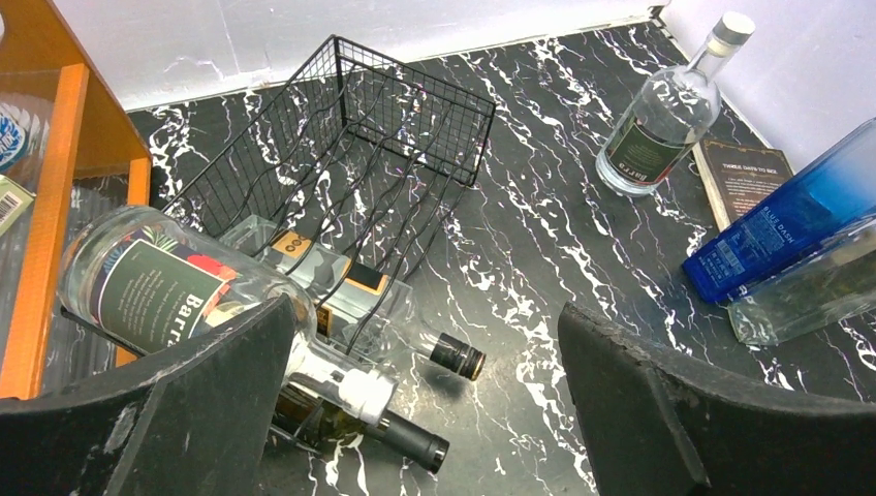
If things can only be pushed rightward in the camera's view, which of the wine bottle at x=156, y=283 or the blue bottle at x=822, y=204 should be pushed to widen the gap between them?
The blue bottle
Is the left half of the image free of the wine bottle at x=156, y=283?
No
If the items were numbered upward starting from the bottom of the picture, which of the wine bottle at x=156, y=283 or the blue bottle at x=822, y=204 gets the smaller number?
The wine bottle
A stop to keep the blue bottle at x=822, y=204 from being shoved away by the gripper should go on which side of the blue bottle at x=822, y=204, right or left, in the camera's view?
Right
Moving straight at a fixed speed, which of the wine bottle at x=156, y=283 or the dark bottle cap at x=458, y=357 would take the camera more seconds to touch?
The dark bottle cap
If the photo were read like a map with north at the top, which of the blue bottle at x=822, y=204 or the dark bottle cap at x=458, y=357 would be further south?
The dark bottle cap
